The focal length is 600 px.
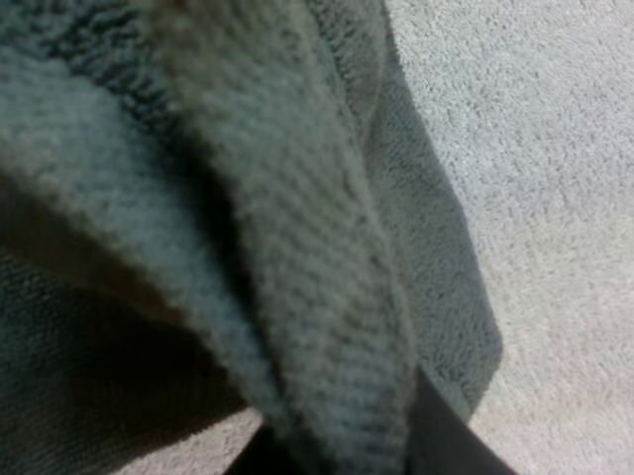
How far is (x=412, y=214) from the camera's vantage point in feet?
0.50

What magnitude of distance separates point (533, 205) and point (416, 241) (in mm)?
124

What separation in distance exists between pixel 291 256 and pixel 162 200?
1.4cm

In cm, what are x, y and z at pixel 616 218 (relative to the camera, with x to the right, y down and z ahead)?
(13.0, -1.4, 27.6)

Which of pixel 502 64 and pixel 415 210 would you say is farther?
pixel 502 64

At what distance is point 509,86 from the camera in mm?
245

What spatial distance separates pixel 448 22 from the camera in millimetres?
230

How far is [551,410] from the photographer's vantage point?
0.27 m

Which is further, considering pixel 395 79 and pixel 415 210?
pixel 395 79

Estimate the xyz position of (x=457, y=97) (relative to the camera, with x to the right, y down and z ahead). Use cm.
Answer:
(4.9, -5.9, 23.6)

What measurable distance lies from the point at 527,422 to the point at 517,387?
0.02 m

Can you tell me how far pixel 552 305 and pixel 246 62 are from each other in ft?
0.78

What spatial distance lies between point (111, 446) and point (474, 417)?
0.17 meters

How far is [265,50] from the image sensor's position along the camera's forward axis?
0.06 m

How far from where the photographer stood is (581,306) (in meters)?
0.27

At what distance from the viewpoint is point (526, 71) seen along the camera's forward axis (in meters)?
0.25

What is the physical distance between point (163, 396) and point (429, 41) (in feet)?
0.53

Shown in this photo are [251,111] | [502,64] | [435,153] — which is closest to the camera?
[251,111]

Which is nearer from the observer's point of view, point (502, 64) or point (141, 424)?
point (141, 424)

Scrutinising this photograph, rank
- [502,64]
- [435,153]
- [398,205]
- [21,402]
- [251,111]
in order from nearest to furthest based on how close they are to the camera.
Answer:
[251,111] < [21,402] < [398,205] < [435,153] < [502,64]

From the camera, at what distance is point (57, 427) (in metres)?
0.13

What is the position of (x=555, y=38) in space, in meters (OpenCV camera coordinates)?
(0.093, -0.087, 0.251)

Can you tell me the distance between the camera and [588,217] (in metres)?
0.27
